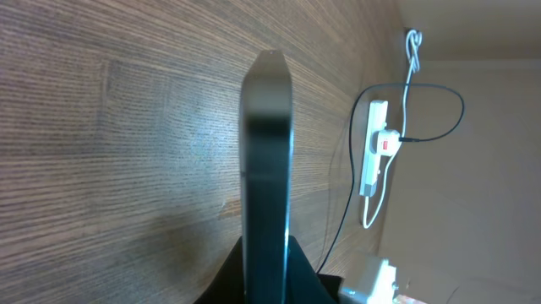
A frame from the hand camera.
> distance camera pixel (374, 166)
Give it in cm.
57.1
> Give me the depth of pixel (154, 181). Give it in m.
0.174
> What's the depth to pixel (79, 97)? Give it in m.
0.133
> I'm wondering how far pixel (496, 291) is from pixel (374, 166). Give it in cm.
60.2
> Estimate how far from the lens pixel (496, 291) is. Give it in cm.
77.7
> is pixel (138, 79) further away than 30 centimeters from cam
no
